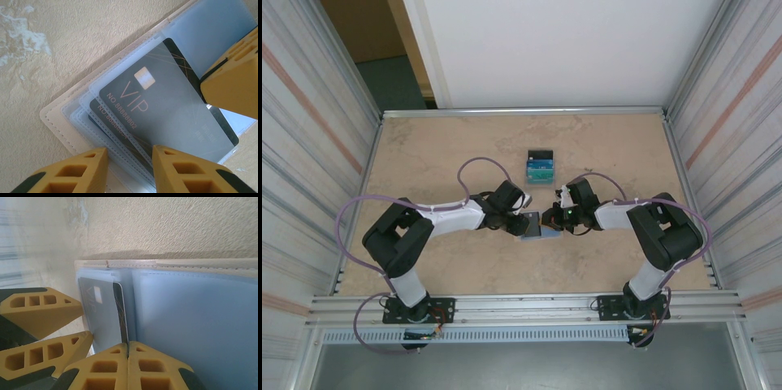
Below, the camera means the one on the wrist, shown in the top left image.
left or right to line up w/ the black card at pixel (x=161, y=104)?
right

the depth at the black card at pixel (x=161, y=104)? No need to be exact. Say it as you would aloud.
ninety-six millimetres

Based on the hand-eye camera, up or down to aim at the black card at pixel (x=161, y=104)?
up

